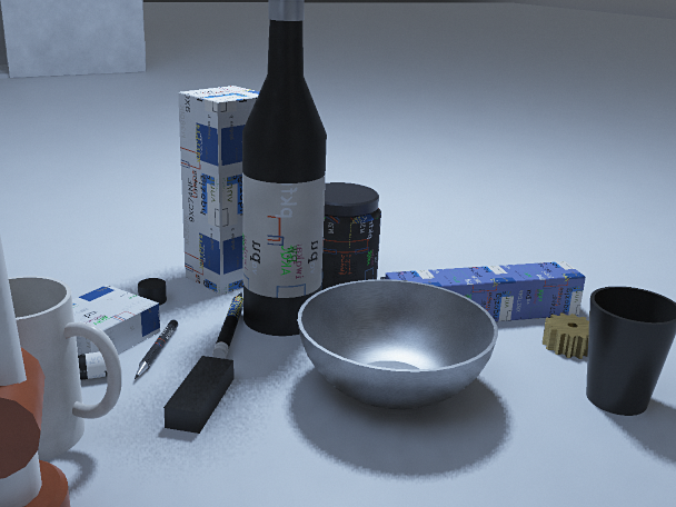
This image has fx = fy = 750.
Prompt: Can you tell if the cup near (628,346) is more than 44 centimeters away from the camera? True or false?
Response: true

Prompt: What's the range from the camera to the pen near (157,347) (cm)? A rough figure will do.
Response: about 66 centimeters

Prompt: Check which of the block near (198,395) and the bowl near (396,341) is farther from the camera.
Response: the bowl

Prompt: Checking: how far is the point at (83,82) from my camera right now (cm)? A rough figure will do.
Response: about 194 centimeters

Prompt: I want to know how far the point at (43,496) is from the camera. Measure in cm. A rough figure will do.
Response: about 44 centimeters

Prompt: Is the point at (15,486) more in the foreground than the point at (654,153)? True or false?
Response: true

